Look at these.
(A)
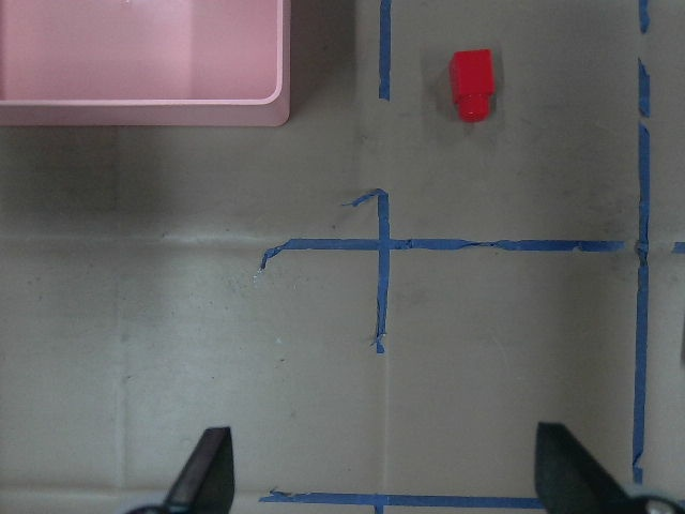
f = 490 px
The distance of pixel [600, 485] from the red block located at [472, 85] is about 378 millimeters.
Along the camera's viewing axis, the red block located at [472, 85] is 429 millimeters out.
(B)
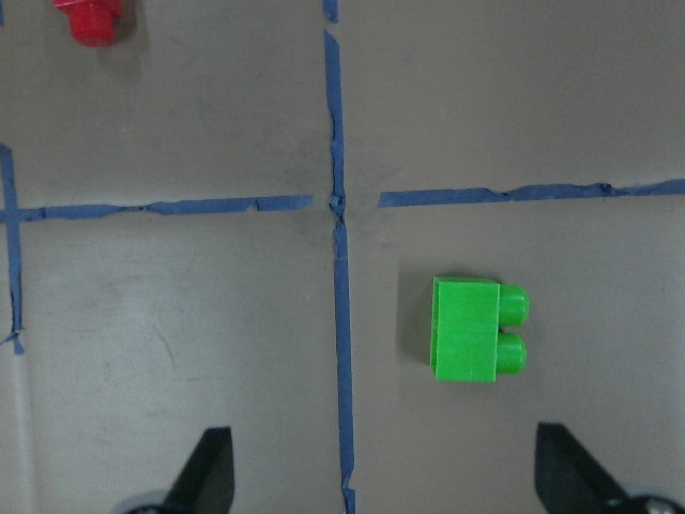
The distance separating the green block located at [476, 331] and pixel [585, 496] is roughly 199 millimeters.
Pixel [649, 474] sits 340 millimeters from the camera.
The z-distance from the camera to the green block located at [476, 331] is 311 millimeters.
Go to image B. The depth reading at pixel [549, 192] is 332 millimeters.
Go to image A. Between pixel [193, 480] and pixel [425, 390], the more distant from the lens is pixel [425, 390].
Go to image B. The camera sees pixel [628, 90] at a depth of 324 millimeters.
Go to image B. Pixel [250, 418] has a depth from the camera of 357 millimeters.
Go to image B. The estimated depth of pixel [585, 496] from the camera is 114 millimeters.
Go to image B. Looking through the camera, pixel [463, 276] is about 340 millimeters away.
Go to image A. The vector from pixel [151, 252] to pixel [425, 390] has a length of 290 millimeters.
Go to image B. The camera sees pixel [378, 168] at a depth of 339 millimeters.
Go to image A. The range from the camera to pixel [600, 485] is 111 millimeters.
